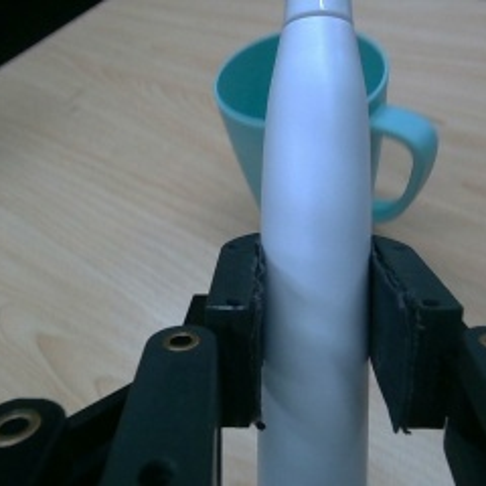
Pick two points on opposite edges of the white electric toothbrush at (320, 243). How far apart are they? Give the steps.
Actual size ≈ 2.3 cm
Endpoints: (263, 242), (370, 244)
Size in pixels = √((370 − 263)² + (244 − 242)²) = 107 px
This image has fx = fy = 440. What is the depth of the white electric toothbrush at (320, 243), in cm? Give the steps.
Depth = focal length × actual size ÷ size in pixels = 440 × 2.3 ÷ 107 = 9.5 cm
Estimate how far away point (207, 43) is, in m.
0.46
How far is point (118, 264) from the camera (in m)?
0.29
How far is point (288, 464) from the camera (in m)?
0.09
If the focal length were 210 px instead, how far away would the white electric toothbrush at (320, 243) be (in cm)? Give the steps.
Depth = focal length × actual size ÷ size in pixels = 210 × 2.3 ÷ 107 = 4.5 cm
